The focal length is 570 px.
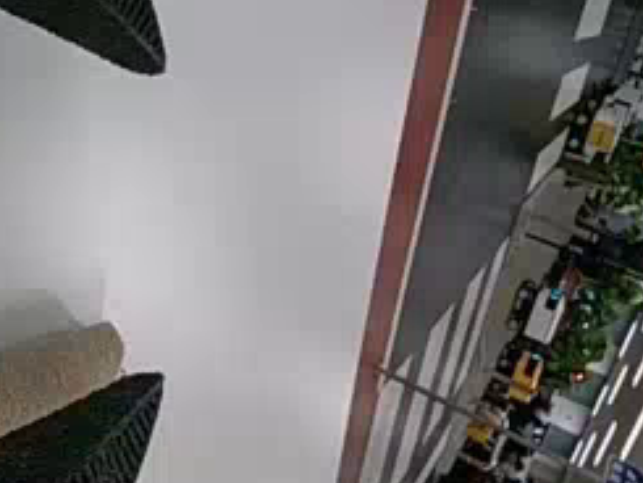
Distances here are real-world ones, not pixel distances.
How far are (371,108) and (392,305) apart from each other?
3.124 meters

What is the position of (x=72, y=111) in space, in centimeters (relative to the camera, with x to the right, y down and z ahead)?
(-12.0, -6.4, 29.1)

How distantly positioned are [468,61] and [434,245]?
126.5 cm

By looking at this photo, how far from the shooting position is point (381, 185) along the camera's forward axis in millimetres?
632

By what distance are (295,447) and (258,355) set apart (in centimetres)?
21.9

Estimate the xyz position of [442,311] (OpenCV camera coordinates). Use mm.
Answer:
(998, 570, 4600)

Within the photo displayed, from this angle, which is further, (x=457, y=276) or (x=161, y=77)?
(x=457, y=276)

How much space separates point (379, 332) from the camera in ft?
11.718

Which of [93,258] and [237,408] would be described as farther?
[237,408]

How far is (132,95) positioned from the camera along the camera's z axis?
1.039 feet

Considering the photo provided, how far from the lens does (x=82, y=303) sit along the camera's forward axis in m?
0.346

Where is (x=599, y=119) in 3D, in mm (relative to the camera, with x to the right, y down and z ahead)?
(3947, -1734, 7580)

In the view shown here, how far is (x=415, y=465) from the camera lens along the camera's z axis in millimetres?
5995

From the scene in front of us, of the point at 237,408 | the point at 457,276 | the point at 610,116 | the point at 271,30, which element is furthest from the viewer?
the point at 610,116

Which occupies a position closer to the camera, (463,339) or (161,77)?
(161,77)

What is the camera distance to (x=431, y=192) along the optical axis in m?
3.402

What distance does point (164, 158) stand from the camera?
0.353 metres

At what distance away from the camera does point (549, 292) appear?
7.507 metres

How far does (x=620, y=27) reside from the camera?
304.59 inches

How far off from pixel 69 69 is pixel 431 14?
2.593 metres

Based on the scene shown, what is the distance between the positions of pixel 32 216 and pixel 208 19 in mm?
145

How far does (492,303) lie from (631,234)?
4092 millimetres

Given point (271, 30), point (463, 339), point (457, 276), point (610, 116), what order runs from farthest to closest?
point (610, 116)
point (463, 339)
point (457, 276)
point (271, 30)
